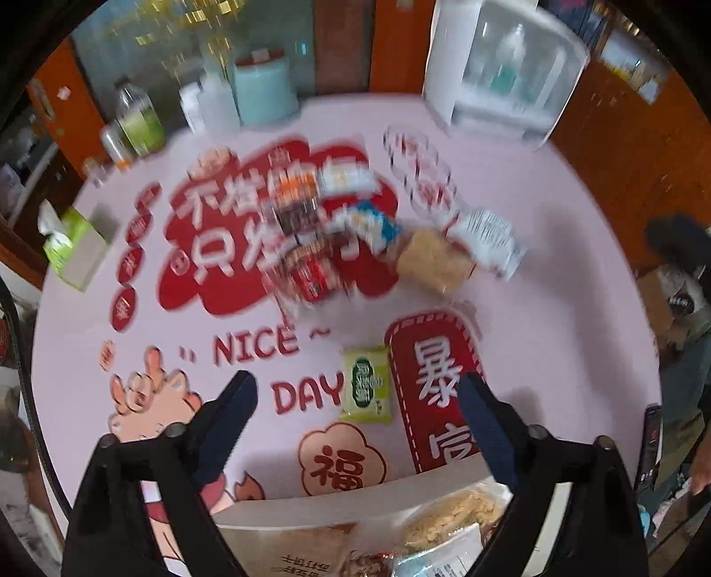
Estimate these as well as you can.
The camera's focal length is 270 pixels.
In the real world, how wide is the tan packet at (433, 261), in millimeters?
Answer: 74 mm
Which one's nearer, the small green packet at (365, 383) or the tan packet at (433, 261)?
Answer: the small green packet
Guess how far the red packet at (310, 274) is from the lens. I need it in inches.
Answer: 10.1 in
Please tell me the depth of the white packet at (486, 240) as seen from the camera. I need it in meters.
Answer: 0.280 m
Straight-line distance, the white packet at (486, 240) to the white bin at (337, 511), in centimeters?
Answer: 30.1 cm
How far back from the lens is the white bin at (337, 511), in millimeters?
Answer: 154 mm
